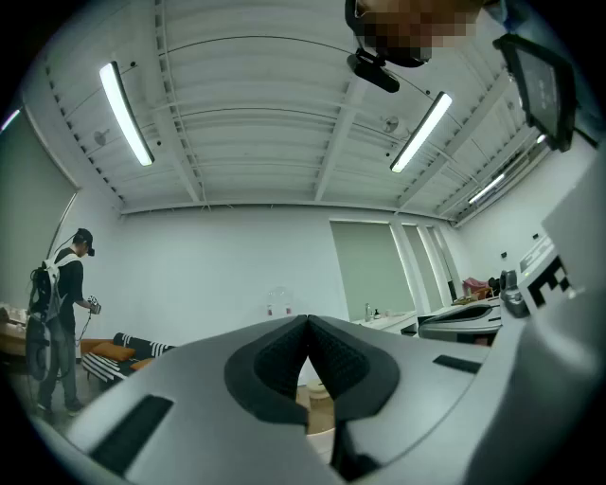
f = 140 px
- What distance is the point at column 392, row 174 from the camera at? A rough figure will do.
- 211 cm
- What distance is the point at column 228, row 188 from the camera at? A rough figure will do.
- 204 cm
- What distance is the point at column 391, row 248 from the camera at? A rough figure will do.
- 252 cm
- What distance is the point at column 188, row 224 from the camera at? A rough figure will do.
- 189 cm
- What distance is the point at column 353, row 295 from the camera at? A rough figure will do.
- 196 cm
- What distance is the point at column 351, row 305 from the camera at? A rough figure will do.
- 188 cm
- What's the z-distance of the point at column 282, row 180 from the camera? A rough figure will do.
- 207 cm
